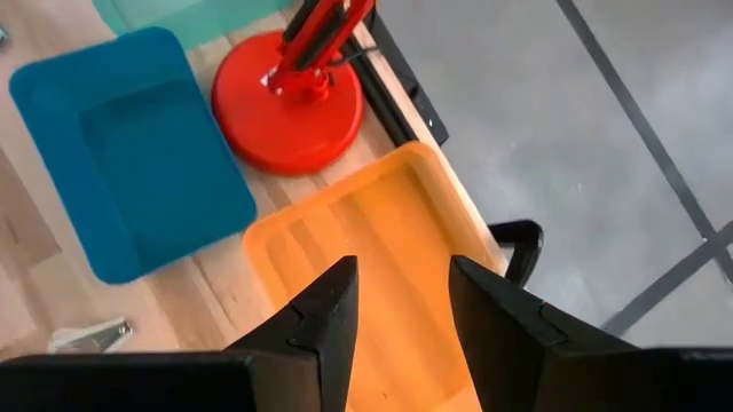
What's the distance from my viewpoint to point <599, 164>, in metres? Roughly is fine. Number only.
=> 1.44
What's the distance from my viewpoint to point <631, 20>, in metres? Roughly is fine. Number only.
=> 1.57
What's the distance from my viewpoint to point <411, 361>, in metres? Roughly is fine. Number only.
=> 0.37
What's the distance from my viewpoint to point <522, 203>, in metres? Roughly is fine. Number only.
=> 1.36
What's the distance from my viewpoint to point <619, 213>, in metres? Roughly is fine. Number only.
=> 1.42
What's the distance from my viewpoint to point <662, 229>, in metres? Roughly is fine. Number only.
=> 1.44
